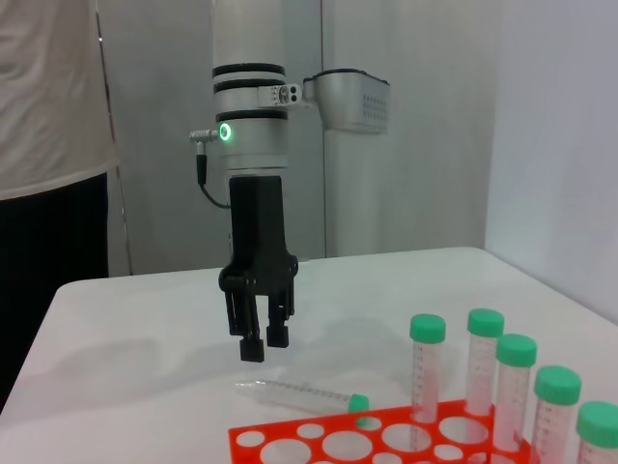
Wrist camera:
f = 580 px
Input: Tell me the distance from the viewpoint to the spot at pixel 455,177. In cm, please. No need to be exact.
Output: Depth: 101 cm.
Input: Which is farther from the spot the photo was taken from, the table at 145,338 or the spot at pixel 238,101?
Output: The table at 145,338 lies farther out.
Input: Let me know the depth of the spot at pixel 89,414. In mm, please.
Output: Roughly 482 mm from the viewpoint.
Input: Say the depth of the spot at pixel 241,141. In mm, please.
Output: Close to 424 mm.
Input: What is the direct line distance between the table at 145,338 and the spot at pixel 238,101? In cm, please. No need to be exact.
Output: That's roughly 31 cm.
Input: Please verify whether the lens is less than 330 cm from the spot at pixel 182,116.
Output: Yes
